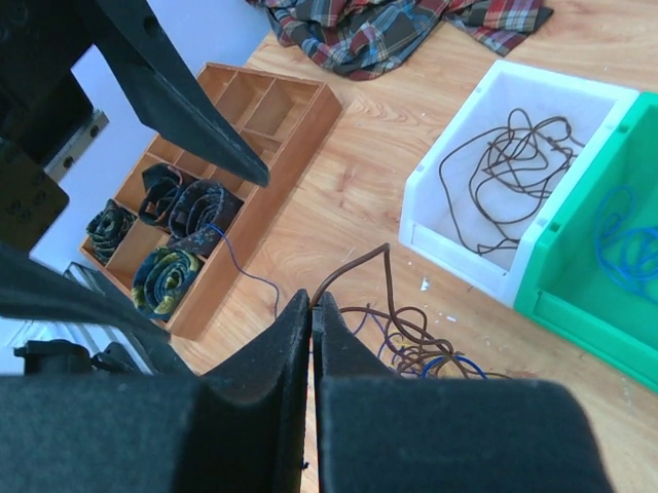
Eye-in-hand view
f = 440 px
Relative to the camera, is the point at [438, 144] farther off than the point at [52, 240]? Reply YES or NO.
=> NO
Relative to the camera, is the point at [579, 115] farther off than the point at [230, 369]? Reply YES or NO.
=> YES
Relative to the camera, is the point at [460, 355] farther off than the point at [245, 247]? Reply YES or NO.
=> NO
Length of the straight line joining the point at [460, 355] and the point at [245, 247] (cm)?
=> About 27.6 cm, straight-line.
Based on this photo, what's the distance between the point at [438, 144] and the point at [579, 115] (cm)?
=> It's about 11.8 cm.
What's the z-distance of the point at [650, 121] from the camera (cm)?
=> It's 32.2 cm away.
